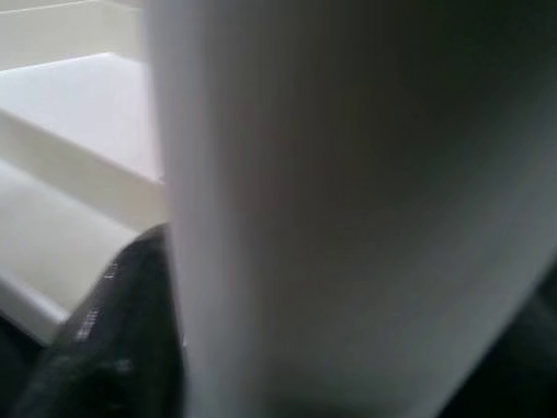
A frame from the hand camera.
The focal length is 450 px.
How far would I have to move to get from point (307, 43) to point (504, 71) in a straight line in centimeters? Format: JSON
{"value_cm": 2.1}
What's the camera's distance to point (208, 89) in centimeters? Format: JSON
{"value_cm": 5.2}
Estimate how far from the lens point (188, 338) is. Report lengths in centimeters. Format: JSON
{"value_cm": 6.0}
